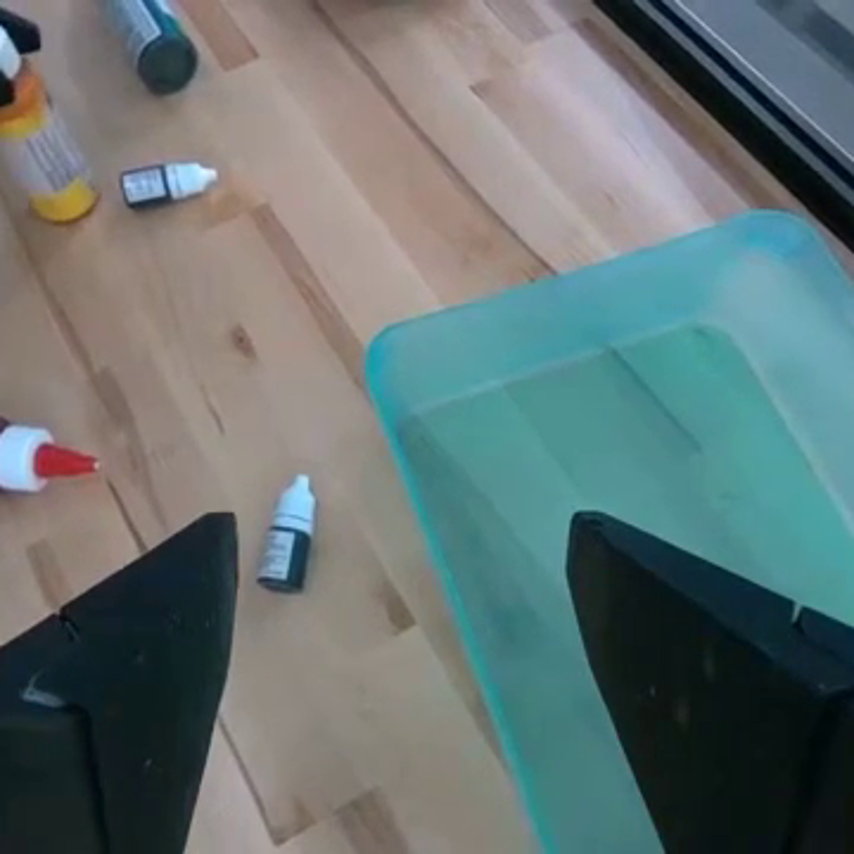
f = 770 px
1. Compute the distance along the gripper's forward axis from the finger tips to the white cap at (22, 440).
0.208 meters
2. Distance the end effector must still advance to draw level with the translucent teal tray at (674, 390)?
0.238 meters
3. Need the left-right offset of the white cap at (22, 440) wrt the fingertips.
0.150 meters left
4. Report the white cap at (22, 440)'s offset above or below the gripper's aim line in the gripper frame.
0.065 meters down
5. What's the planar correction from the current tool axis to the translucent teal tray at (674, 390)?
0.137 meters right, 0.052 meters down
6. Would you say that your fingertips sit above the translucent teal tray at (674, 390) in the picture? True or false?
False
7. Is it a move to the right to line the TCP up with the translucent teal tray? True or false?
True
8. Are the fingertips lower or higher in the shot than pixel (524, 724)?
Higher
